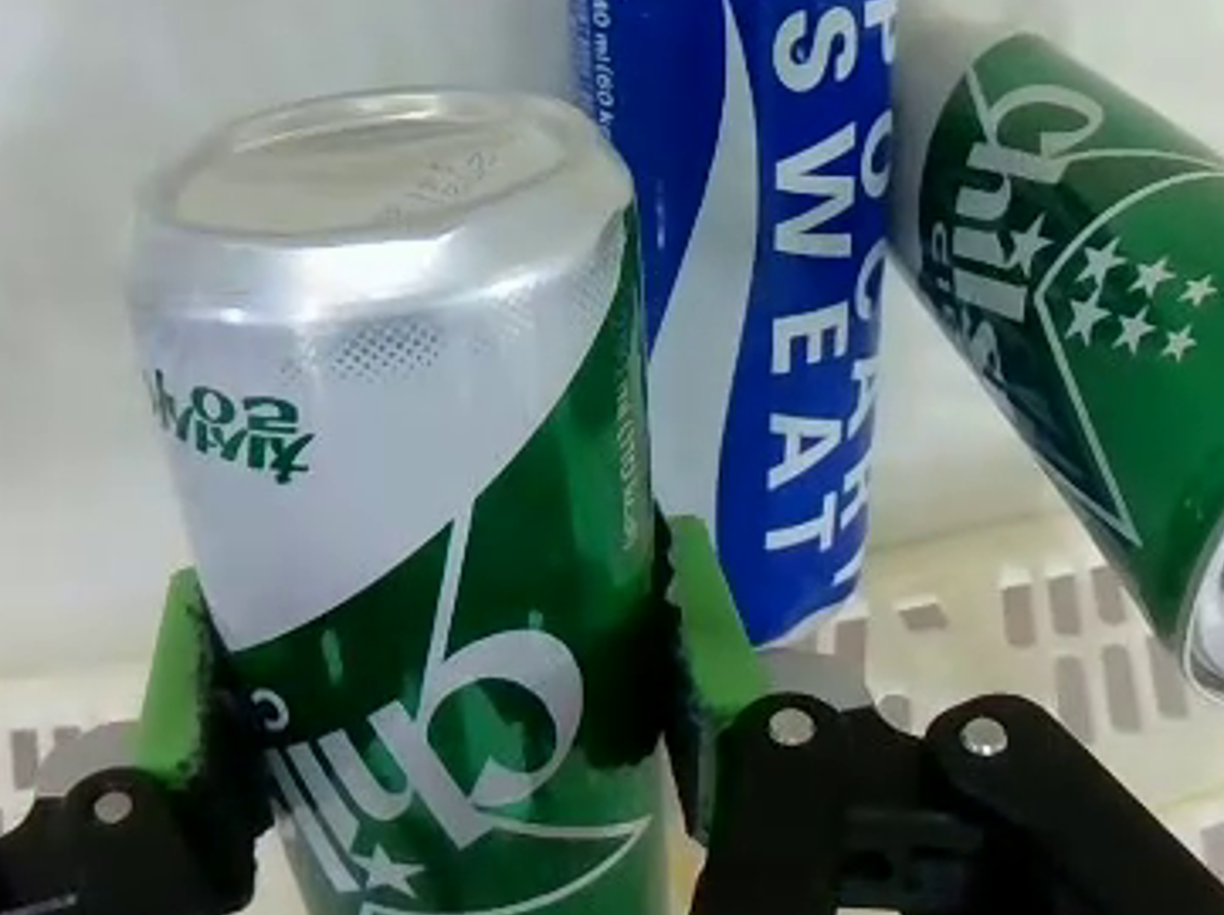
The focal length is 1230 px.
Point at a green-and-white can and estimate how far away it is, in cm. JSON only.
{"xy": [411, 533], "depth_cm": 10.9}
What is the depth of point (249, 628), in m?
0.120
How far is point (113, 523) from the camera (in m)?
0.261
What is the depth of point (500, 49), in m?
0.220
